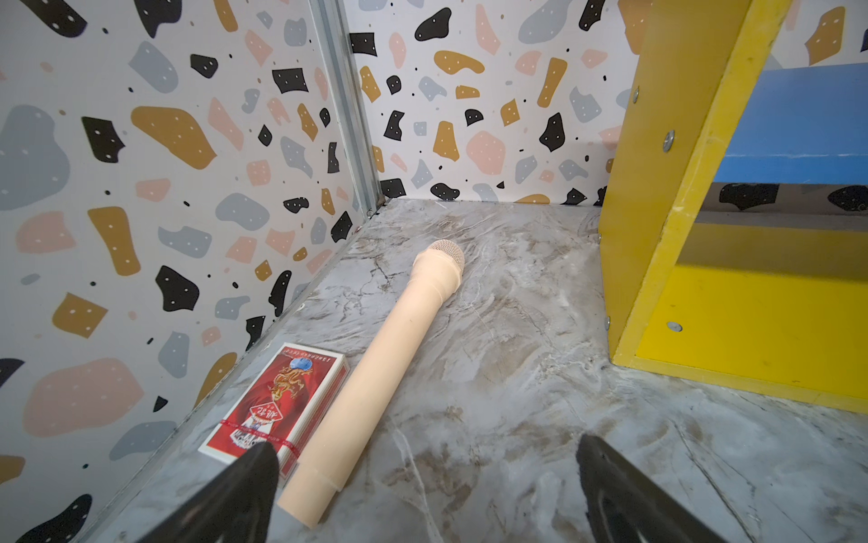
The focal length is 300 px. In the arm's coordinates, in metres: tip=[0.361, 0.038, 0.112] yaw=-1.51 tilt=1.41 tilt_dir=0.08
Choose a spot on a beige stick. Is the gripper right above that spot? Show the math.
Beige stick: pixel (389, 367)
Where the gripper would land: below the picture
Offset right in the picture ≈ -0.033 m
Offset up in the picture ≈ 0.099 m
Picture right, in the arm's axes = (cos(yaw), sin(yaw)) = (cos(-1.51), sin(-1.51)) = (0.061, -0.998)
Picture up, in the arm's axes = (-sin(yaw), cos(yaw)) = (0.998, 0.061)
Move = offset right * picture right + offset up * picture up = -0.033 * (0.061, -0.998) + 0.099 * (0.998, 0.061) = (0.097, 0.039) m
New position = tip + move = (0.361, 0.038) + (0.097, 0.039) = (0.458, 0.077) m
Distance to move = sqrt(0.097^2 + 0.039^2) = 0.105 m
Lined up (within 0.02 m)? 0.105 >= 0.02, so no
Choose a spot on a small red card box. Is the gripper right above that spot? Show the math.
Small red card box: pixel (277, 399)
Where the gripper would land: below the picture
Offset right in the picture ≈ -0.114 m
Offset up in the picture ≈ 0.087 m
Picture right, in the arm's axes = (cos(yaw), sin(yaw)) = (cos(-1.51), sin(-1.51)) = (0.061, -0.998)
Picture up, in the arm's axes = (-sin(yaw), cos(yaw)) = (0.998, 0.061)
Move = offset right * picture right + offset up * picture up = -0.114 * (0.061, -0.998) + 0.087 * (0.998, 0.061) = (0.080, 0.119) m
New position = tip + move = (0.361, 0.038) + (0.080, 0.119) = (0.441, 0.157) m
Distance to move = sqrt(0.080^2 + 0.119^2) = 0.143 m
Lined up (within 0.02 m)? 0.143 >= 0.02, so no
